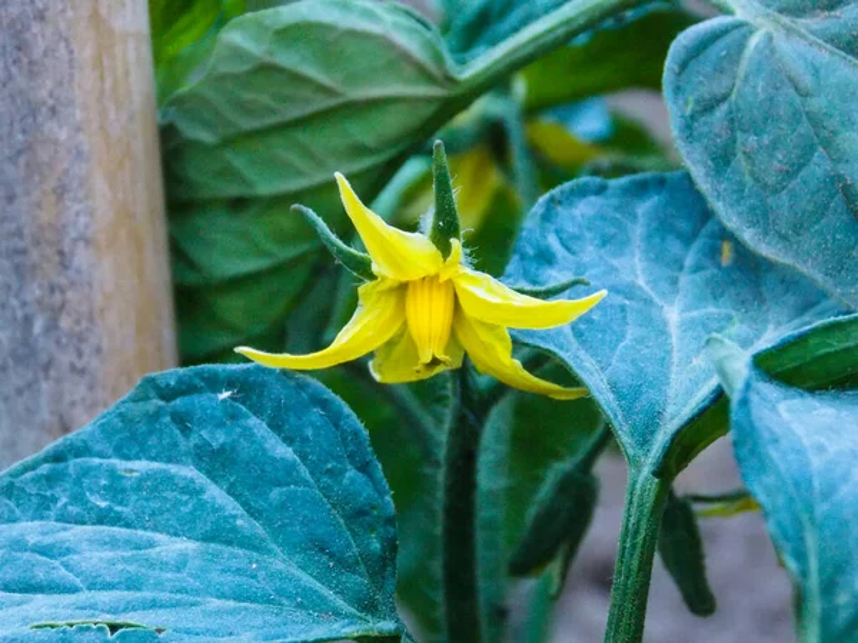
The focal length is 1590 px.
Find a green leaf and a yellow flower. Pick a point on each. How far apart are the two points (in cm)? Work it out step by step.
Green leaf: pixel (654, 305), depth ≈ 13.5 cm
Yellow flower: pixel (431, 313), depth ≈ 12.2 cm
Difference in the image plane ≈ 1.9 cm
Depth difference = 13.5 - 12.2 = 1.3 cm
Total distance = √(difference in the image plane² + depth difference²) = √(1.9² + 1.3²) = 2.3 cm
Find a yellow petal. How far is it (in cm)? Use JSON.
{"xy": [352, 336], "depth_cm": 12.1}
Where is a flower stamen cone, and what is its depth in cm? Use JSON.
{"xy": [431, 317], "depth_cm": 12.2}
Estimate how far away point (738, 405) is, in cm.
10.3
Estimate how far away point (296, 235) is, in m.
0.154
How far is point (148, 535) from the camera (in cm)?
12.2
